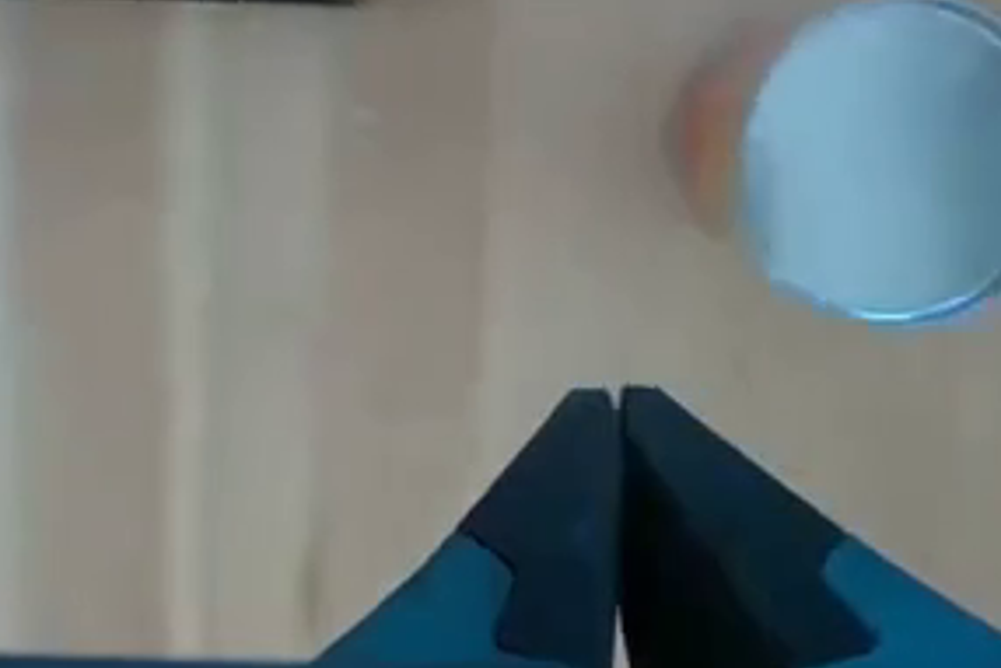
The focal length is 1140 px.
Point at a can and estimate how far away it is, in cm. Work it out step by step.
Position in the image: (866, 120)
Edge pixels: (842, 8), (904, 324)
Apparent size = sqrt((904 - 842)^2 + (324 - 8)^2) = 322 px
Actual size: about 6.3 cm
Distance from the camera = focal length * actual size / apparent size = 1140 * 6.3 / 322 = 22.3 cm
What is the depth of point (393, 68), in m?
0.326
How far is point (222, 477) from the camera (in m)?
0.343
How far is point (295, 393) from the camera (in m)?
0.339
